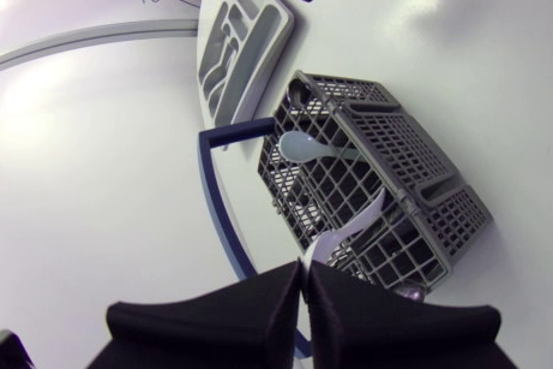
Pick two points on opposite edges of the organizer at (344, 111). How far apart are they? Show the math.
Actual size ≈ 18.1 cm
Opposite edges: (299, 243), (421, 126)
Size in the image = √((421 − 299)² + (243 − 126)²) = 169 px
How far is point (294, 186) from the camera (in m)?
0.279
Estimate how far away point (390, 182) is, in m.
0.181
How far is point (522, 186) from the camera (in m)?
0.191
